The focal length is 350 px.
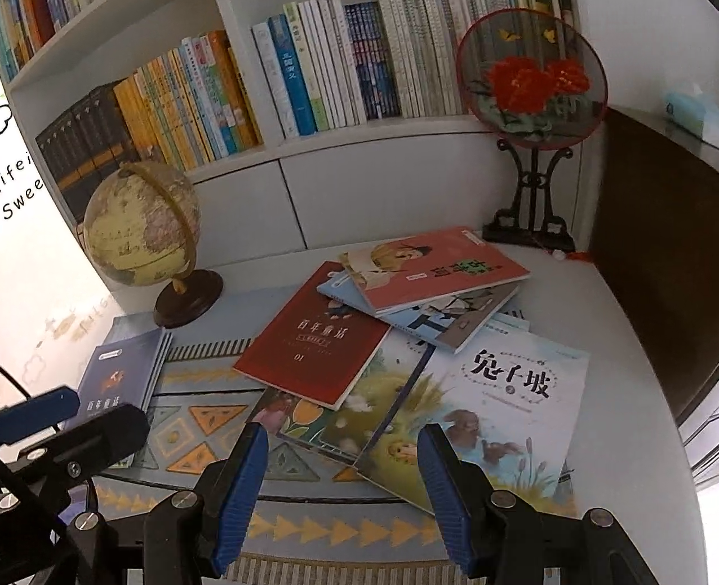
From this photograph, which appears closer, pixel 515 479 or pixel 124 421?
pixel 124 421

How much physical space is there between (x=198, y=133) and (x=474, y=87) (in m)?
0.438

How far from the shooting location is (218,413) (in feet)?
1.196

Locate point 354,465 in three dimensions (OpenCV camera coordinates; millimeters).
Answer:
(-3, 149, 274)

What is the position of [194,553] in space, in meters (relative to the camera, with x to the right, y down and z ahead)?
(-0.036, 0.056, 0.053)

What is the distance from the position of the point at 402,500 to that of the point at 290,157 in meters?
0.480

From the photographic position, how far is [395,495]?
249 mm

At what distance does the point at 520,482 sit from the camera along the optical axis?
0.241 meters

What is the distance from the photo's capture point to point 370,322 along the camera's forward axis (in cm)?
41.0

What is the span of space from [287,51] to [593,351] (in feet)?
1.896

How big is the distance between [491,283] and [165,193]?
0.432 metres

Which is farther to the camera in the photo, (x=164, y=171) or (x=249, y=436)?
(x=164, y=171)

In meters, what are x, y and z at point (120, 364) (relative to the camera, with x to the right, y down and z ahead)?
(-0.366, 0.098, 0.434)

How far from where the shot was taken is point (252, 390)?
0.382 meters

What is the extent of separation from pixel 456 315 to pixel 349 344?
124mm

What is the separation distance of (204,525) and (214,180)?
1.830ft

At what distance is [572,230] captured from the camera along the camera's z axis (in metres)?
0.539

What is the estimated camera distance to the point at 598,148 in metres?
0.431

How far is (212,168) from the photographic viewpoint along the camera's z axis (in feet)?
1.668

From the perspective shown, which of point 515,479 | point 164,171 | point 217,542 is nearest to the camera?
point 217,542

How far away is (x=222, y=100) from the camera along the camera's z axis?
1.561 ft

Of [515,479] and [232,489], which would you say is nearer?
[232,489]

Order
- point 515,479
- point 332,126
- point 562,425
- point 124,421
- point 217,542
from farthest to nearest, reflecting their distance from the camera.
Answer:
point 332,126 → point 562,425 → point 515,479 → point 124,421 → point 217,542
